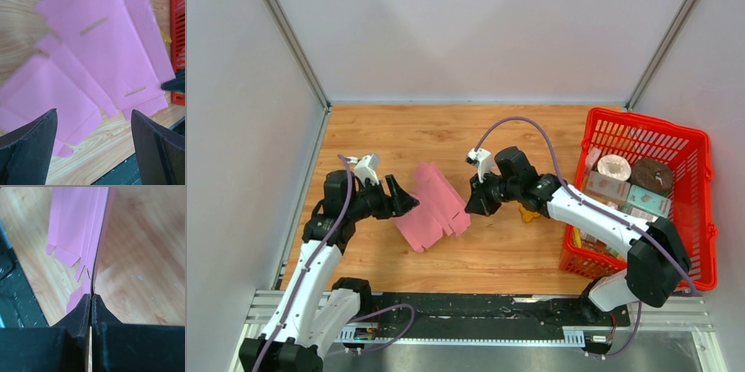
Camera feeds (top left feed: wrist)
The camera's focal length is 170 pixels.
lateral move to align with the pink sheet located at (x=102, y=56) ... 1.0 cm right.
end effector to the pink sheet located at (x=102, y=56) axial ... 8.4 cm.
